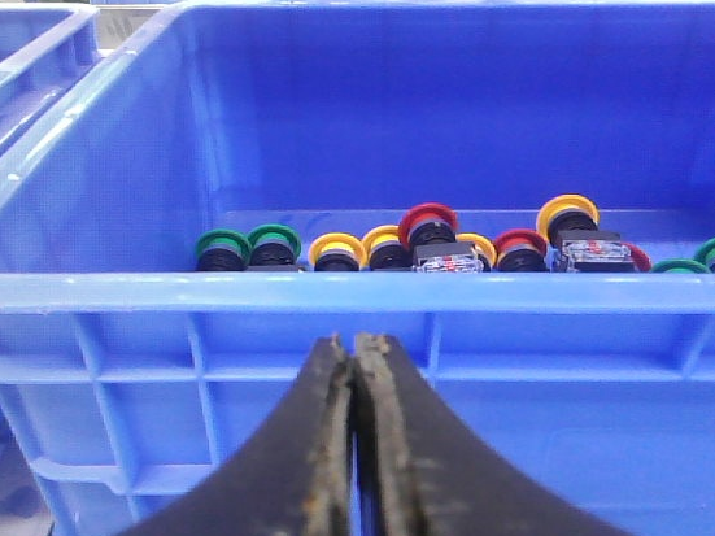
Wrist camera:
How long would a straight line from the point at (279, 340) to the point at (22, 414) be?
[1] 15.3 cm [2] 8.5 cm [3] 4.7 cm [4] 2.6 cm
2
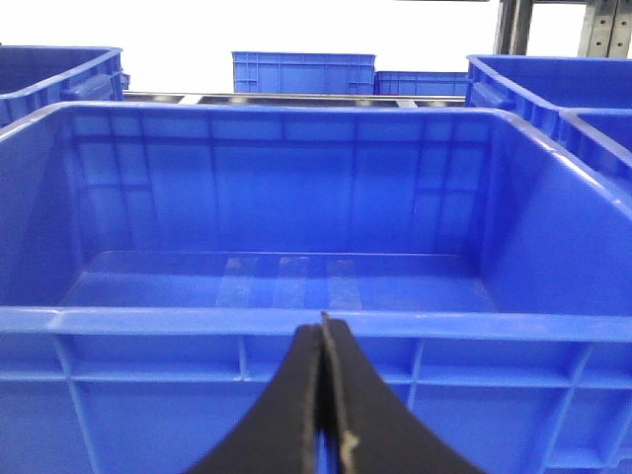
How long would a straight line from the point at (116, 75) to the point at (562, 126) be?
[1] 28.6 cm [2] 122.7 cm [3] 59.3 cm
3
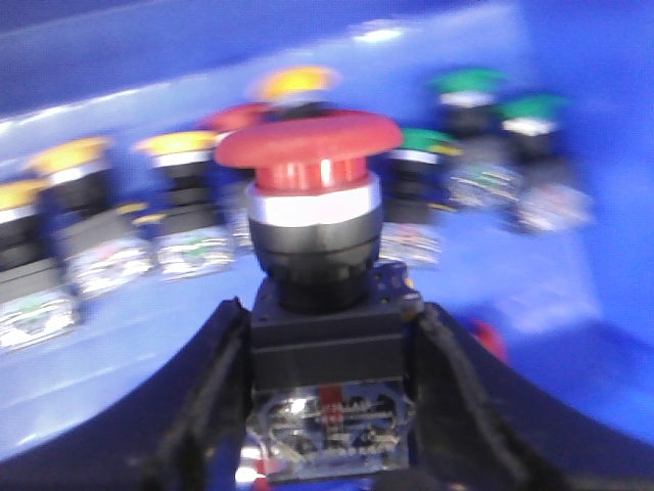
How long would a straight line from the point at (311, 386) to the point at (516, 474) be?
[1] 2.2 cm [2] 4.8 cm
2
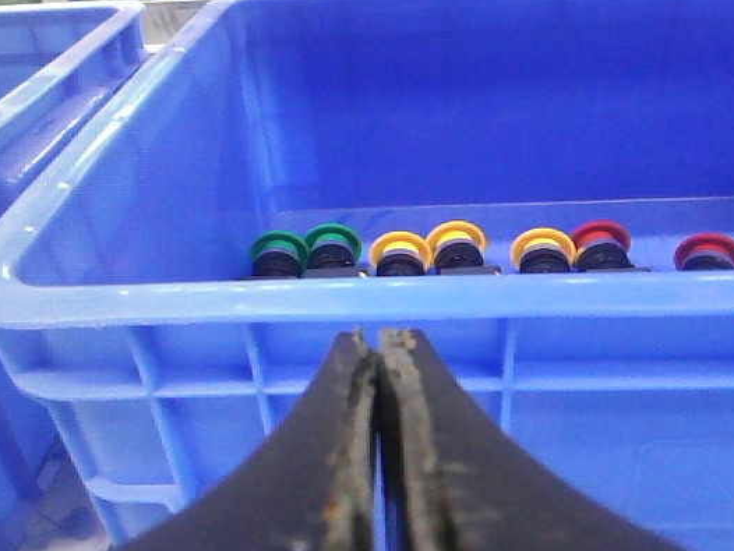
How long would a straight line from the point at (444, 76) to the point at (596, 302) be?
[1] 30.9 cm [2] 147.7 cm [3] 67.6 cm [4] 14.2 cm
1
